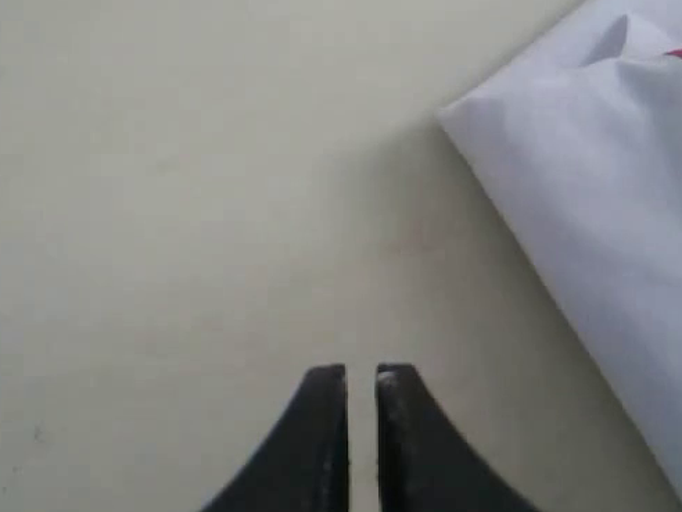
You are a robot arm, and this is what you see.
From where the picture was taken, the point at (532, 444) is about 10.0 in away.
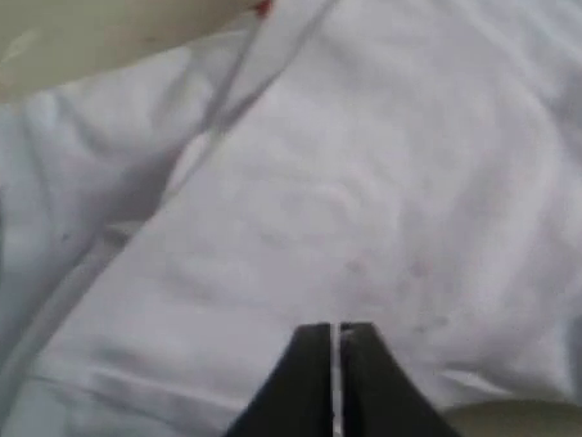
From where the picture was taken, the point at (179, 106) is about 10.7 in away.
